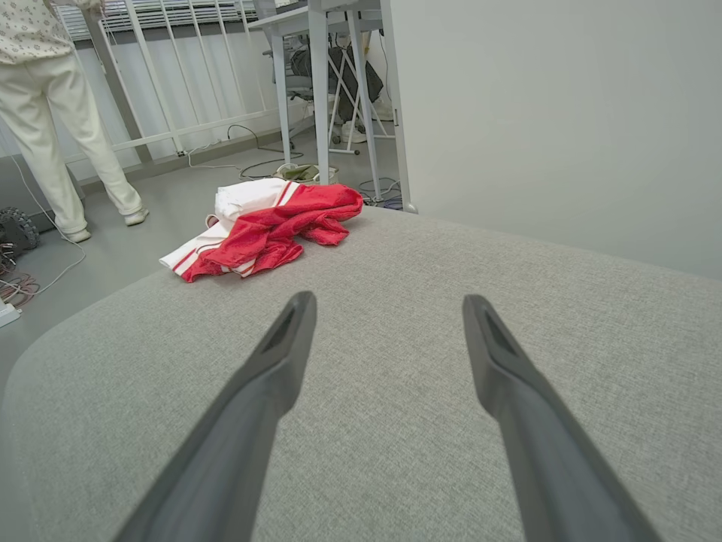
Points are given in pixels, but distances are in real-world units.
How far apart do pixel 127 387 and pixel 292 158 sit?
2.497 meters

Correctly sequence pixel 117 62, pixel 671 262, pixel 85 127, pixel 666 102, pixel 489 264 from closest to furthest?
pixel 489 264, pixel 666 102, pixel 671 262, pixel 85 127, pixel 117 62

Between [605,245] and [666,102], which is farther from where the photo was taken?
[605,245]

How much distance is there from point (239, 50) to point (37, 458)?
3.221 m

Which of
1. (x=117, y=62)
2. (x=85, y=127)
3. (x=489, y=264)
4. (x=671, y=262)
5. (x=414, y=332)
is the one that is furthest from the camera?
(x=117, y=62)

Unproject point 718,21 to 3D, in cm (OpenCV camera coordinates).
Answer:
(38.9, -27.2, 36.2)

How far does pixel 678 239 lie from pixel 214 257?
1.955 ft

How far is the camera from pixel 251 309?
0.370m

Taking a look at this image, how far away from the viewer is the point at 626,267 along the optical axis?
337mm

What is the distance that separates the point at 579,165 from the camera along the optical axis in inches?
21.33

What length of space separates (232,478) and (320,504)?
0.165 metres

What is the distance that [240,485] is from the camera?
0.206ft

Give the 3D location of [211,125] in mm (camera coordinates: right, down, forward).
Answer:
(-1155, -1131, 2891)

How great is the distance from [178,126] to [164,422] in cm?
305.4

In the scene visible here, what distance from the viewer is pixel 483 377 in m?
0.084

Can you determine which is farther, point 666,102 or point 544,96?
point 544,96

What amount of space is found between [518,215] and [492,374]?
25.57 inches

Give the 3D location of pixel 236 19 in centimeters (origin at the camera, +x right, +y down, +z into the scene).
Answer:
(-93.4, -188.9, 276.0)

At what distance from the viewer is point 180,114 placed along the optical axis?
109.40 inches

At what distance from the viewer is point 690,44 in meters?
0.389

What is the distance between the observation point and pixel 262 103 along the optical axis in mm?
3084

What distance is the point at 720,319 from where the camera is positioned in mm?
256

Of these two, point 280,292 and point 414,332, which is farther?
point 280,292
